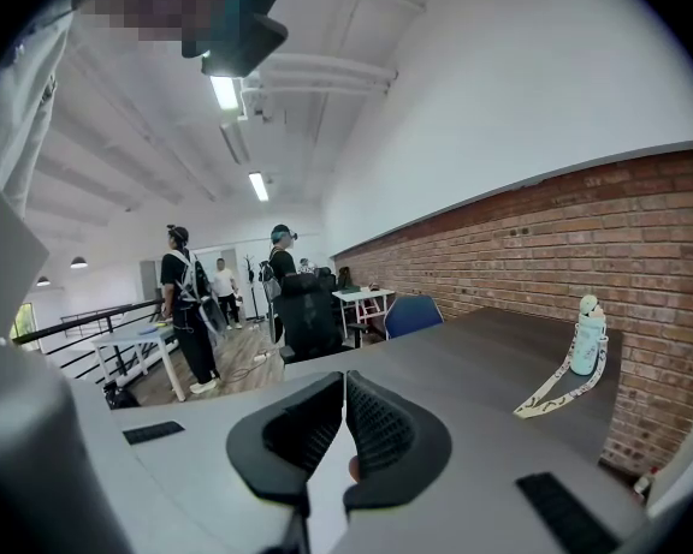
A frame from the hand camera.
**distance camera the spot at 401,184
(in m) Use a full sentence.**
The spot at 401,184 appears at a camera distance of 1.69 m.

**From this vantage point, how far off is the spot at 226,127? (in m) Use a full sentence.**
In this image, the depth of the spot at 226,127 is roughly 1.66 m.

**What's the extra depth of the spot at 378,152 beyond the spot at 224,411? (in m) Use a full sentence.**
How much farther the spot at 378,152 is than the spot at 224,411 from the camera: 1.54 m.

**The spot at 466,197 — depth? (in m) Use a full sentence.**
From the viewpoint of this photo, the spot at 466,197 is 1.03 m away.

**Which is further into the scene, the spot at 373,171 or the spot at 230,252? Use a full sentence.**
Of the spot at 373,171 and the spot at 230,252, the more distant from the viewpoint is the spot at 230,252.

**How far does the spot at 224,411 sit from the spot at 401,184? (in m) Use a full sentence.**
The estimated distance from the spot at 224,411 to the spot at 401,184 is 2.08 m.

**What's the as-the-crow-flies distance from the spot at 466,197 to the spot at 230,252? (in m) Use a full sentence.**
From the spot at 466,197 to the spot at 230,252 it is 5.75 m.

